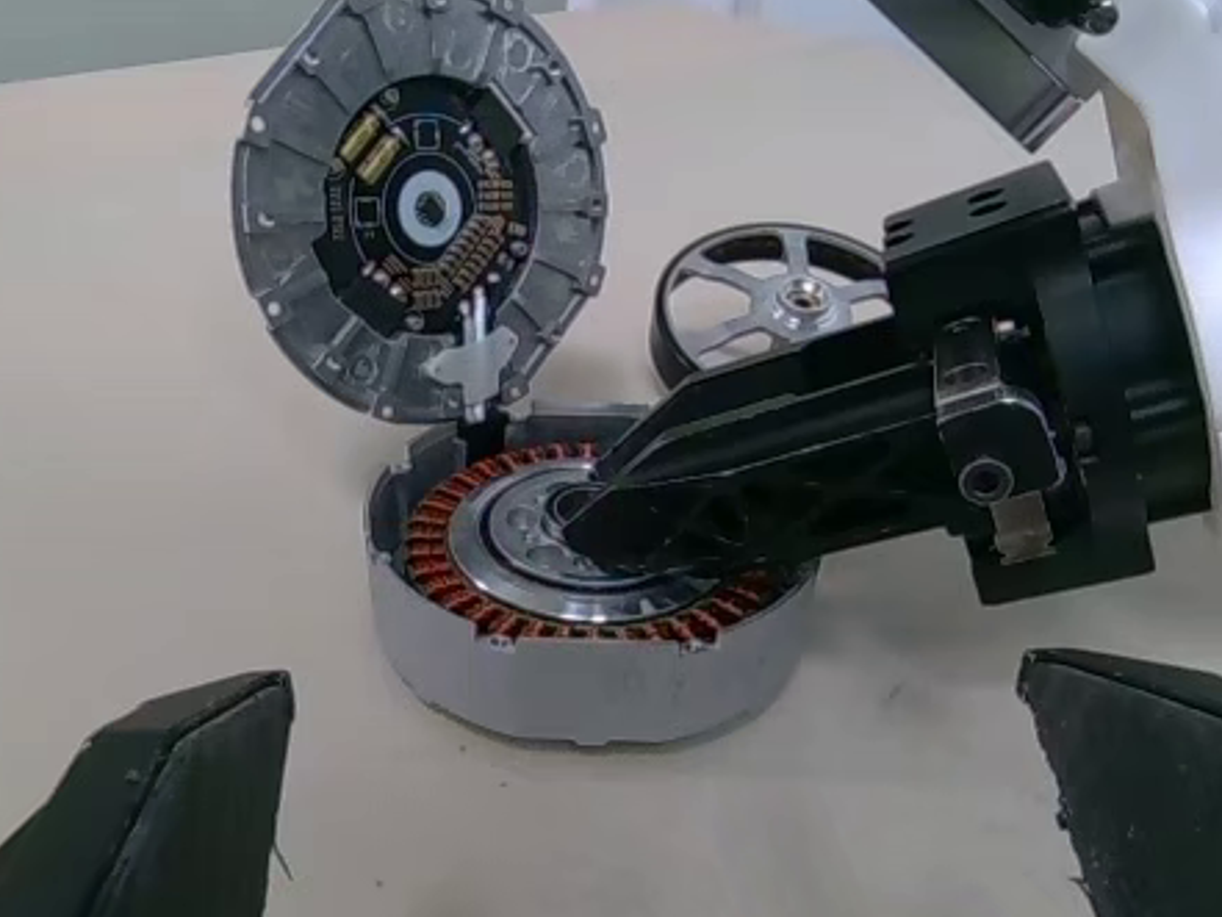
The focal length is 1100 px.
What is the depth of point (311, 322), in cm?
20.9
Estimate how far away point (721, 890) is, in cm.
16.8
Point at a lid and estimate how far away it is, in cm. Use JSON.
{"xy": [419, 189], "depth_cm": 20.4}
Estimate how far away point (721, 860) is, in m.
0.173
